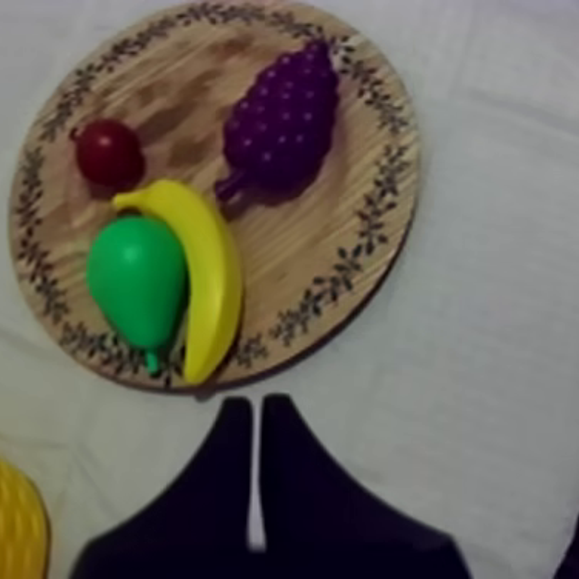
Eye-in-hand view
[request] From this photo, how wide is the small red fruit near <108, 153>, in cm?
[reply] 4.9
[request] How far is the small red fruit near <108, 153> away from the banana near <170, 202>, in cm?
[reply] 6.6
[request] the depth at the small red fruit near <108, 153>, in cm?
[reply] 41.6
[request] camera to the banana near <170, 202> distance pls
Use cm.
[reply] 39.6
